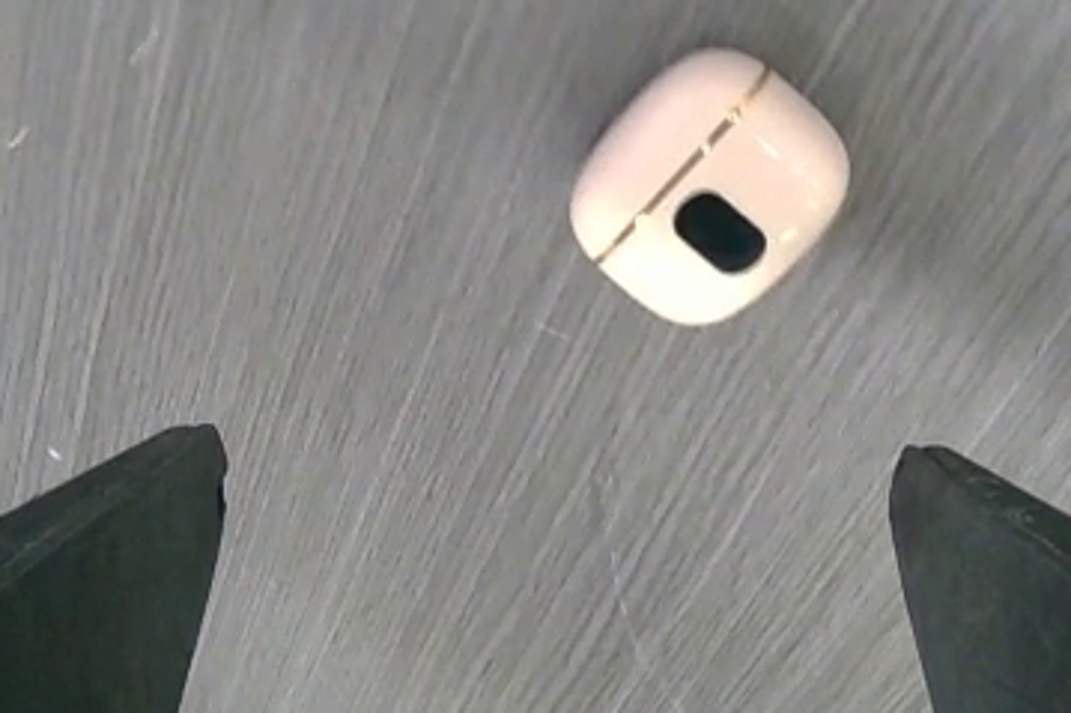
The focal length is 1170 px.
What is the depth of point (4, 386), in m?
0.325
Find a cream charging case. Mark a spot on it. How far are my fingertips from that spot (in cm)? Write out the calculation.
Where the fingertips would meet: at (552, 473), depth ≈ 14.9 cm
Cream charging case: at (711, 183), depth ≈ 22.0 cm
Ahead = object depth − fingertip depth = 22.0 − 14.9 = 7.1 cm
Right of the fingertips ≈ 2.9 cm
Down from the fingertips ≈ -4.6 cm
Total distance = √(ahead² + right² + down²) = √(7.1² + 2.9² + (-4.6)²) = 8.9 cm
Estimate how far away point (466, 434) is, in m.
0.291
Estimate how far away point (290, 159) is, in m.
0.269
